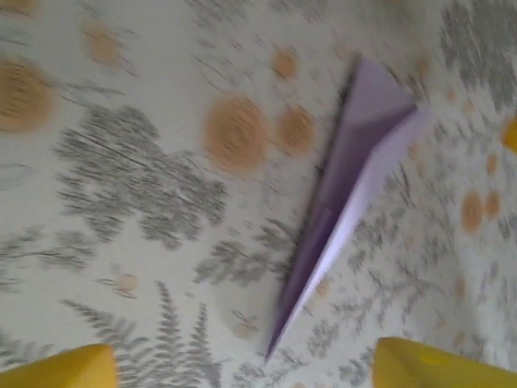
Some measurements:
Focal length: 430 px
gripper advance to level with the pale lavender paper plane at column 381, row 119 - 9 in
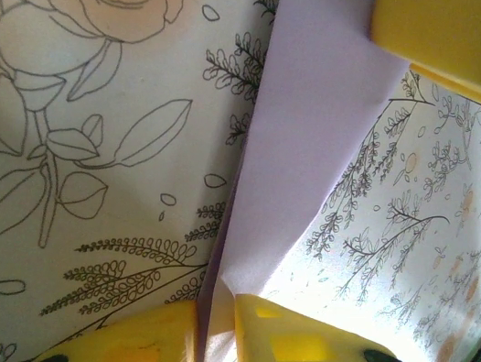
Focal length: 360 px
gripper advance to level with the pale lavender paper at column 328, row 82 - 1 in
